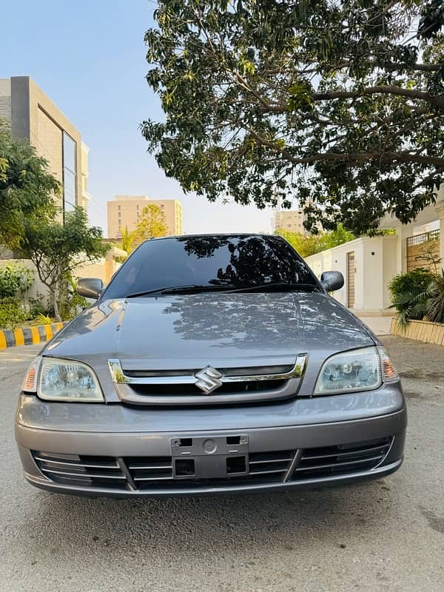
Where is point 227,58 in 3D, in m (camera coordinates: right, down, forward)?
(0.08, -3.36, 6.80)

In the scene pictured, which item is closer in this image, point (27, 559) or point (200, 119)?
point (27, 559)

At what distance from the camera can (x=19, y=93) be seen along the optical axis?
77.0 feet

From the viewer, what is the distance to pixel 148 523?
7.36 feet

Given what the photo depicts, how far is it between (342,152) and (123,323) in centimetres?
766

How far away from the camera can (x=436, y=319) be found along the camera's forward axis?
9141 millimetres

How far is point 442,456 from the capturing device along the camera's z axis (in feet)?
10.2

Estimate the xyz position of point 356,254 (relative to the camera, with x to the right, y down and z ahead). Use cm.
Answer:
(542, -169, 1938)

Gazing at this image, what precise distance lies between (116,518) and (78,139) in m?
34.0

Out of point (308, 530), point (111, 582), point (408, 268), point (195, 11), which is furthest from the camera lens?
point (408, 268)

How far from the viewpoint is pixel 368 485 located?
2.63 m

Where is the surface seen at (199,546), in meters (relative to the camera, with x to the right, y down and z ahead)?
(-0.10, 1.06, 2.04)

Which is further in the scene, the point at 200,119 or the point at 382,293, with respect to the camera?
the point at 382,293

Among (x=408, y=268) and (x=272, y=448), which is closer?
(x=272, y=448)

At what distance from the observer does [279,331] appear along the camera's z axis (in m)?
2.16

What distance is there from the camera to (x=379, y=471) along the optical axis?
197 centimetres

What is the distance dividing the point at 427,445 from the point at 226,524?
182cm

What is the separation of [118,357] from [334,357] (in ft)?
2.95

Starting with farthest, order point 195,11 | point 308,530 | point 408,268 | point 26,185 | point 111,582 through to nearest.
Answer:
point 408,268
point 26,185
point 195,11
point 308,530
point 111,582

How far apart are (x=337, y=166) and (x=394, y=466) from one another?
7.35 m

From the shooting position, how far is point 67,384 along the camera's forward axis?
200 centimetres

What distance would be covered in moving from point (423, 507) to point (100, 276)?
22.1 metres

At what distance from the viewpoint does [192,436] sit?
70.1 inches
